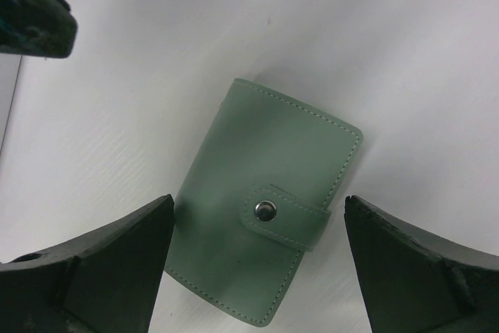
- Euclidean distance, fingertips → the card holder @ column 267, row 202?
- 0.018m away.
